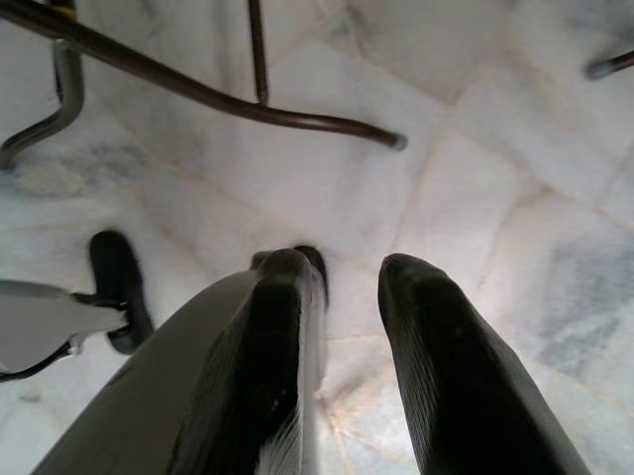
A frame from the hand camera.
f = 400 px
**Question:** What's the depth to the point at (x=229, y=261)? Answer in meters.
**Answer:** about 0.637 meters

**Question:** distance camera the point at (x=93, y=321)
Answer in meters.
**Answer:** about 0.492 meters

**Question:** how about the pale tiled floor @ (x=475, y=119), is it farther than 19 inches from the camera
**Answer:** yes

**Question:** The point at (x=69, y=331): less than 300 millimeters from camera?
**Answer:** no

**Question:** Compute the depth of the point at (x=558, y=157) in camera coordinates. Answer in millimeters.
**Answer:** about 636 millimeters

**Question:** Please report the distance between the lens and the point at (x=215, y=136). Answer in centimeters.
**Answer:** about 63.8 centimeters

